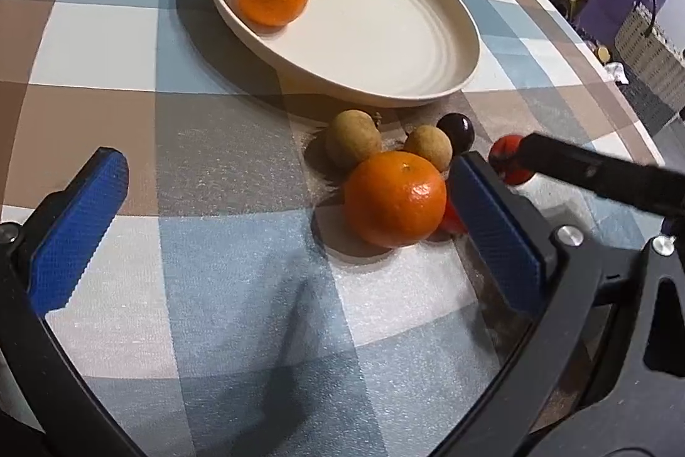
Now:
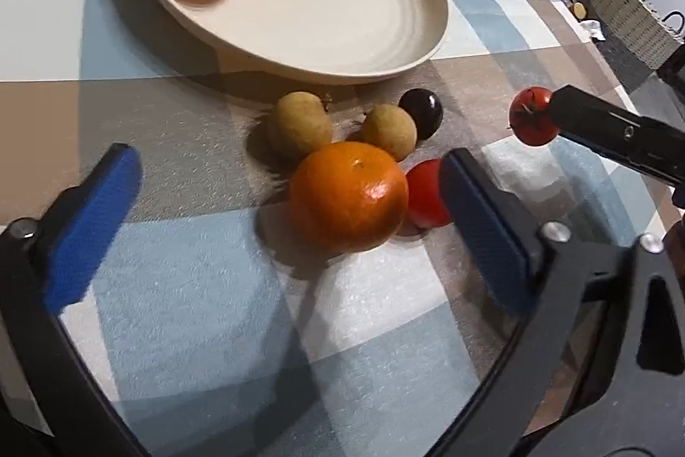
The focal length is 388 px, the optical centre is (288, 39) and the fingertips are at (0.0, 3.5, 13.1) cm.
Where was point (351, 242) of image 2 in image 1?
[399, 234]
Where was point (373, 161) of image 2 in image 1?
[418, 166]
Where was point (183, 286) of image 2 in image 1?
[246, 273]
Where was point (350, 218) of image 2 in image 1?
[399, 212]
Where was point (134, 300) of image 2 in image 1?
[201, 284]
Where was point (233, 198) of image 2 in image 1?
[293, 200]
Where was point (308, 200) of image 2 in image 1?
[362, 197]
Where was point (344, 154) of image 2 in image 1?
[393, 159]
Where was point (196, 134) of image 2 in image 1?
[261, 144]
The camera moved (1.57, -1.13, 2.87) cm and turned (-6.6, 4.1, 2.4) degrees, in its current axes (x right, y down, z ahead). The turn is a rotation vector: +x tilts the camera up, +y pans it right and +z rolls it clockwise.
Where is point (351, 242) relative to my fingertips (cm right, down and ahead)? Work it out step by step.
In image 1: (399, 234)
Lens distortion: large, but it has little effect on this depth
Without the rotation = (399, 234) rotated by (6.6, -4.1, -2.4) degrees = (372, 174)
Shift in y = 174 - 242 = -68 px
Pixels from centre = 174 - 39 = 135 px
Depth = (focal length × move down - pixels from centre × move ahead) / shift = (388 × (-1.13) - 135 × 2.87) / (-68) = (-438.44 - 387.45) / (-68) = -825.89 / (-68) = 12.1 cm
Right of the camera ≈ 2.2 cm
Down from the camera ≈ 7.1 cm
From the fingertips = (right, down, depth) - fingertips = (2.2, 7.1, 12.1) - (0.0, 3.5, 13.1) = (2.2, 3.6, -1.0) cm
Between the fingers? no
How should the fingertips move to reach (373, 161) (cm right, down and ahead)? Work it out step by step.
In image 1: (418, 166)
Lens distortion: too large to triangulate
Depth by eye ≈ 14.1 cm
Right of the camera ≈ 3.3 cm
Down from the camera ≈ 4.7 cm
From the fingertips = (right, down, depth) - fingertips = (3.3, 4.7, 14.1) - (0.0, 3.5, 13.1) = (3.3, 1.2, 1.0) cm
Between the fingers? maybe
